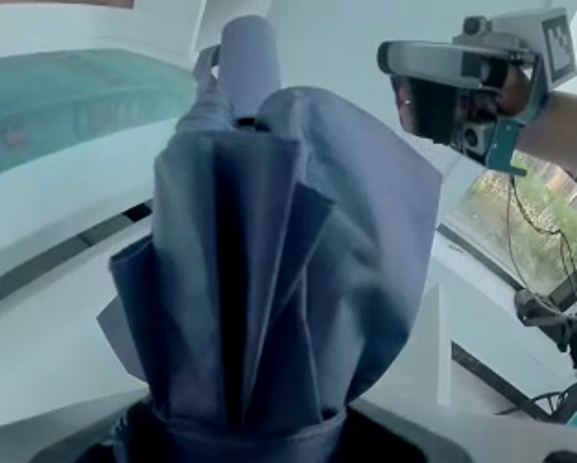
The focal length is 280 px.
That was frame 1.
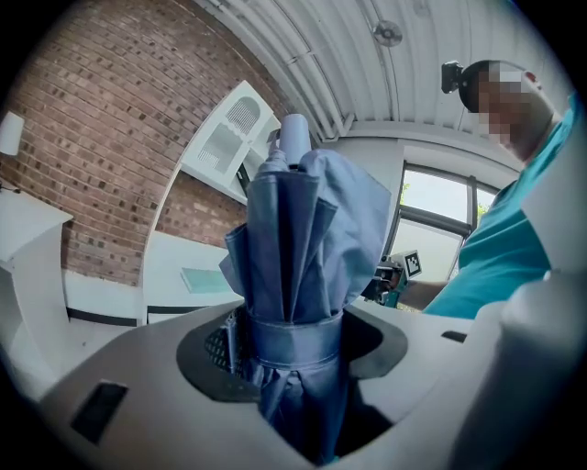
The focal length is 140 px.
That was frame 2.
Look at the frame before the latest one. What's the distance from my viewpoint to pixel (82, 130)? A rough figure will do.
Depth: 155 millimetres.

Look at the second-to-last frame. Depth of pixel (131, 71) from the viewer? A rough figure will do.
213 millimetres or so.

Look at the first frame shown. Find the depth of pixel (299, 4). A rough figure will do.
The depth is 913 millimetres.

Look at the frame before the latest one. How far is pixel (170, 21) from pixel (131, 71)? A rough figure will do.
Around 480 millimetres.

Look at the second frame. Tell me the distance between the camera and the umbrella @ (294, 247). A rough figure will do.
Roughly 69 millimetres.

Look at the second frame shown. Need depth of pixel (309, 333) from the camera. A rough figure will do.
About 72 millimetres.

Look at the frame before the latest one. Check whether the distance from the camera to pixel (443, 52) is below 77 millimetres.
Nope.

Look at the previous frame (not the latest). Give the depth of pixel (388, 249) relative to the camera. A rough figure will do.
I'd estimate 86 millimetres.

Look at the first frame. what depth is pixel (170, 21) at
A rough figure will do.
Its depth is about 529 millimetres.

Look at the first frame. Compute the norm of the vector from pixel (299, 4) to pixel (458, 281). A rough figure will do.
Estimated: 1326 millimetres.

